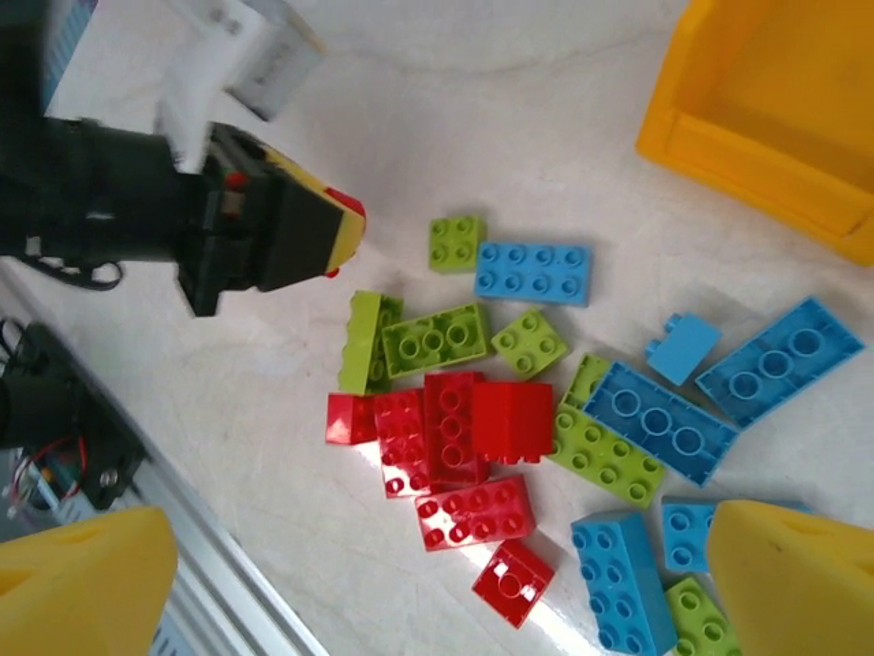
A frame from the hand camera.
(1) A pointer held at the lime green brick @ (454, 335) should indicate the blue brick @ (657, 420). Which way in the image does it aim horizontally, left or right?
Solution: Right
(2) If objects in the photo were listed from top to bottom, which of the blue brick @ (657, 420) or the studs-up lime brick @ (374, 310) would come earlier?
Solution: The studs-up lime brick
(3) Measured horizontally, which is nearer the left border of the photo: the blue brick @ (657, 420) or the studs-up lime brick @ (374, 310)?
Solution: The studs-up lime brick
